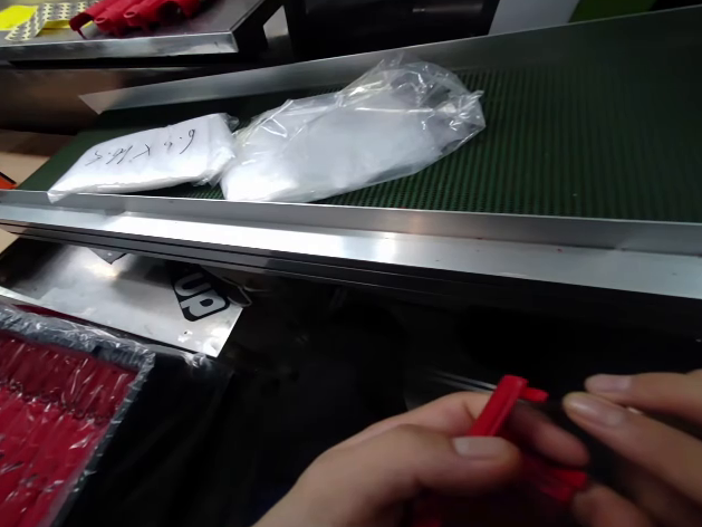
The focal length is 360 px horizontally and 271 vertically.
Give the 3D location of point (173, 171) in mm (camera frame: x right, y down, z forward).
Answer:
(-205, -142, 373)

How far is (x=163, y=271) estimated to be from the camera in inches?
24.10

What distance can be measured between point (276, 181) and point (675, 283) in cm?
30.5

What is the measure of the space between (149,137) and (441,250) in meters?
0.436

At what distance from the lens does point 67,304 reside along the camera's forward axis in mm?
582

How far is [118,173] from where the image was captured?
1.236 feet

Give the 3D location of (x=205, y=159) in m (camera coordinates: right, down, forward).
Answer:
(-0.168, -0.159, 0.378)

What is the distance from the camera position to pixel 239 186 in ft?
1.141

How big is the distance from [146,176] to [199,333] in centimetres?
33.4

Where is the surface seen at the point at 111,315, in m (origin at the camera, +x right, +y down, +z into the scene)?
(-0.419, 0.123, 0.566)

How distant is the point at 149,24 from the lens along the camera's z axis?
0.345 metres

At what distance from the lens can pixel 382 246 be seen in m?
0.298

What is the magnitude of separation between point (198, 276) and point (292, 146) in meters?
0.361

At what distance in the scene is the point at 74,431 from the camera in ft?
1.579

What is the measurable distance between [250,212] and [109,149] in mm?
283

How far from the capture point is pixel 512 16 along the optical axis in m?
0.433

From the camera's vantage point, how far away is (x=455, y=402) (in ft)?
0.526
